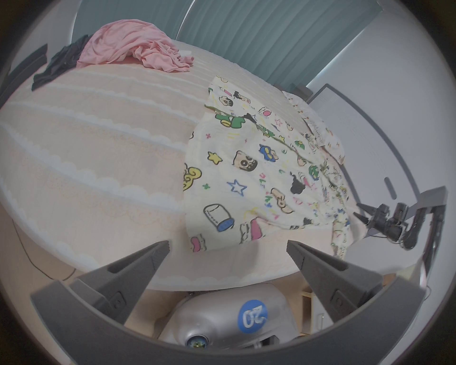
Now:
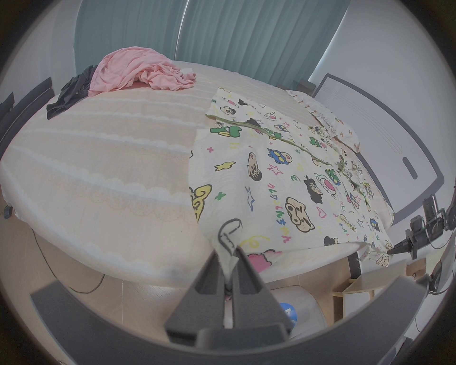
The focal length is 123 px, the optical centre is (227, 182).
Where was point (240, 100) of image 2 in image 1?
[236, 92]
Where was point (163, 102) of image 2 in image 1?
[152, 83]
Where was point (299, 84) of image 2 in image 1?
[296, 88]
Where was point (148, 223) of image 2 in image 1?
[121, 226]
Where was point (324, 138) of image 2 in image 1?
[312, 145]
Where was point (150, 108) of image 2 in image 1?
[138, 89]
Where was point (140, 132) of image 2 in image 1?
[122, 116]
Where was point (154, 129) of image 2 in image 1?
[138, 113]
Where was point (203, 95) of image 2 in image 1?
[197, 82]
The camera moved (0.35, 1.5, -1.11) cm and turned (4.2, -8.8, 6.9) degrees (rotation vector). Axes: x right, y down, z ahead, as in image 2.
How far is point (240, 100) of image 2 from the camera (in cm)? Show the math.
Match in image 1: (236, 92)
Lens distortion: too large to triangulate
Depth by eye ≈ 34.7 cm
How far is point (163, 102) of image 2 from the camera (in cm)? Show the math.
Match in image 1: (152, 83)
Lens distortion: too large to triangulate
Depth by eye ≈ 24.4 cm
